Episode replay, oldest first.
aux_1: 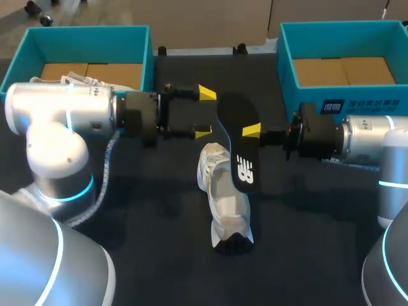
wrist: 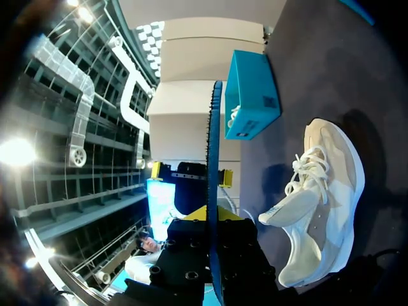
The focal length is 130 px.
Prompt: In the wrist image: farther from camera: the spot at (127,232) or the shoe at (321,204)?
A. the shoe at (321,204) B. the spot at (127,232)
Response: B

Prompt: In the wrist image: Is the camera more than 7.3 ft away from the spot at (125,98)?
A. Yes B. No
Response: A

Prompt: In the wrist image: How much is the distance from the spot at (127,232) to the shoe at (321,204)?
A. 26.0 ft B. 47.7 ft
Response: A

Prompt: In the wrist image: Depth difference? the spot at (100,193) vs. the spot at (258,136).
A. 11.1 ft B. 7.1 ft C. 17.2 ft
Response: A

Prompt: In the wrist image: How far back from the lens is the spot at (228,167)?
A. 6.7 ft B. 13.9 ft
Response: A

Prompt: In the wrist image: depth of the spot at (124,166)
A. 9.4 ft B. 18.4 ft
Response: B

